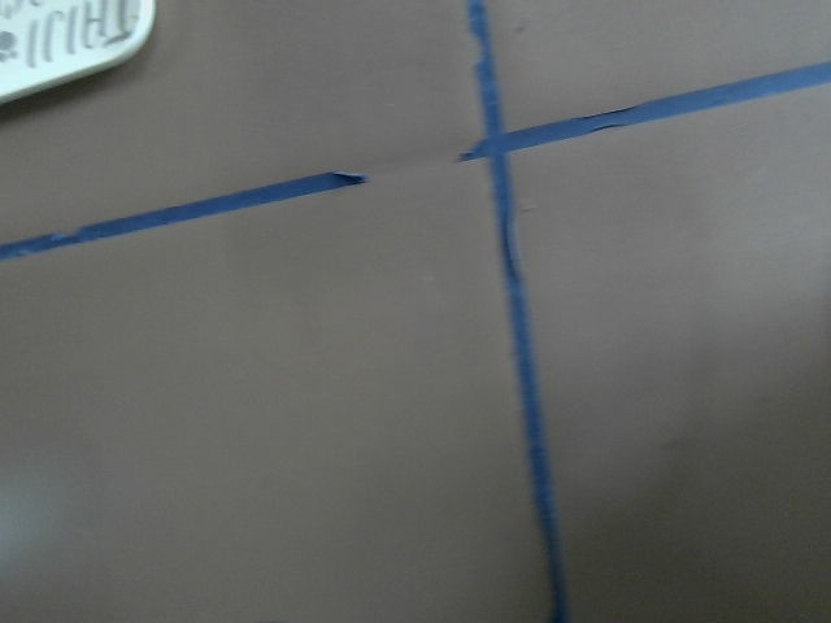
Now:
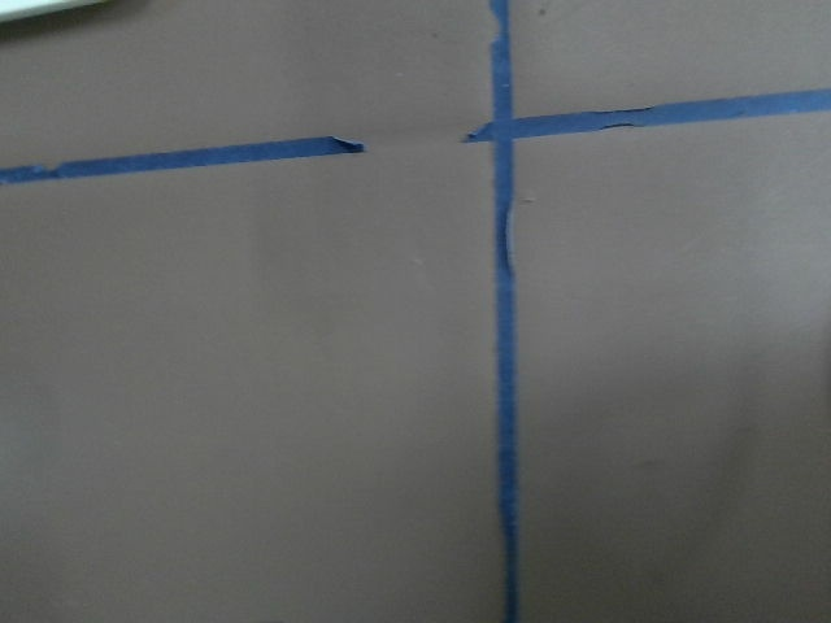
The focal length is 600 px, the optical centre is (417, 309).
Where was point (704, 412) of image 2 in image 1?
[719, 389]
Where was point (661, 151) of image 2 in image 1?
[648, 147]
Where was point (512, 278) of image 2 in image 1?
[521, 284]
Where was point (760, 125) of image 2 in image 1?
[739, 111]
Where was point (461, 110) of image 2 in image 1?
[453, 131]
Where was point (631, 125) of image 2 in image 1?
[616, 125]
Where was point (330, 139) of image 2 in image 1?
[331, 174]
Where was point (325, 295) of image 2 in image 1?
[345, 321]
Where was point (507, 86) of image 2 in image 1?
[493, 103]
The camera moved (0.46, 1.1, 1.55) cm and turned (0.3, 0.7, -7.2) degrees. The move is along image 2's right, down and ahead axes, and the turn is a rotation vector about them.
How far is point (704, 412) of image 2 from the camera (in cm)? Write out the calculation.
Match in image 1: (719, 389)
Lens distortion: small
With the camera's turn undone = (719, 389) rotated by (-0.3, -0.7, 7.2) degrees = (698, 428)
Disparity in y = 428 − 412 = 16 px
Pixels from centre = 428 − 309 = 119 px
Depth = (focal length × move down − pixels from centre × move ahead) ÷ disparity = (600 × 1.1 − 119 × 1.55) ÷ 16 = (660 − 184.45) ÷ 16 = 475.55 ÷ 16 = 29.7 cm
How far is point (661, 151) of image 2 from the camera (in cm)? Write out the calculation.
Match in image 1: (648, 147)
Lens distortion: small
With the camera's turn undone = (648, 147) rotated by (-0.3, -0.7, 7.2) degrees = (657, 181)
Disparity in y = 181 − 151 = 30 px
Pixels from centre = 181 − 309 = -128 px
Depth = (focal length × move down − pixels from centre × move ahead) ÷ disparity = (600 × 1.1 − (-128) × 1.55) ÷ 30 = (660 − (-198.4)) ÷ 30 = 858.4 ÷ 30 = 28.6 cm
